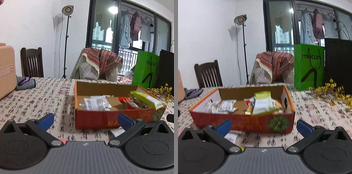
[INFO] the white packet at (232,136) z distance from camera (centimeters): 23.1
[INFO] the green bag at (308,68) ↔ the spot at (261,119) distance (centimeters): 41.8
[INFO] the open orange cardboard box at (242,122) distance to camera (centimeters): 24.4
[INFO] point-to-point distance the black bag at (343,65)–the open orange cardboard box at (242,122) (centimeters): 56.1
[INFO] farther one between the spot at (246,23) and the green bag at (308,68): spot at (246,23)
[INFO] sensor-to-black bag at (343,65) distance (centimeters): 41.4
